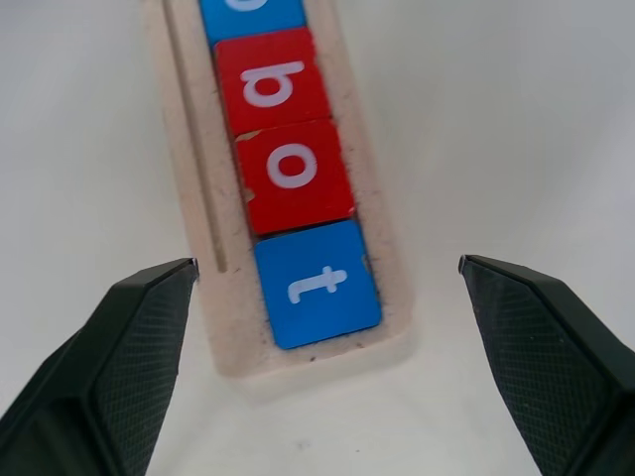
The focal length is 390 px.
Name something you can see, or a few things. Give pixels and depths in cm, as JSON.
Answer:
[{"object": "wooden tray", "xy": [193, 197], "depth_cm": 12.4}, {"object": "letter blocks", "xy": [295, 178], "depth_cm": 11.8}]

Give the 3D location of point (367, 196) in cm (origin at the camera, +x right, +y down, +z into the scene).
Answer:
(1.9, -1.4, 13.3)

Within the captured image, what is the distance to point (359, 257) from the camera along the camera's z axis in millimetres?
115

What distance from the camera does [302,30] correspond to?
0.127 metres

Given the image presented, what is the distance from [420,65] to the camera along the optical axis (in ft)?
0.484

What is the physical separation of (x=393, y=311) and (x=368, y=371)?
21mm

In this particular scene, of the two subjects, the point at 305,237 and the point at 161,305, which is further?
the point at 305,237

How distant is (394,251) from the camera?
130 mm

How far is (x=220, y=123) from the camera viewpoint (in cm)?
12.5

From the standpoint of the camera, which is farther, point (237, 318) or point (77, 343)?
point (237, 318)

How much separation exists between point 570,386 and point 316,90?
10.2 centimetres

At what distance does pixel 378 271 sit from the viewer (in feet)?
0.423

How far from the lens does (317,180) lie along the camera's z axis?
118 mm

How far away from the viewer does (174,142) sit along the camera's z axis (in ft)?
0.416

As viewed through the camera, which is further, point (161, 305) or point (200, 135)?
point (200, 135)

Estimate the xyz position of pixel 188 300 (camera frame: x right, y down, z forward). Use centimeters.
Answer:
(-3.0, 1.5, 9.6)
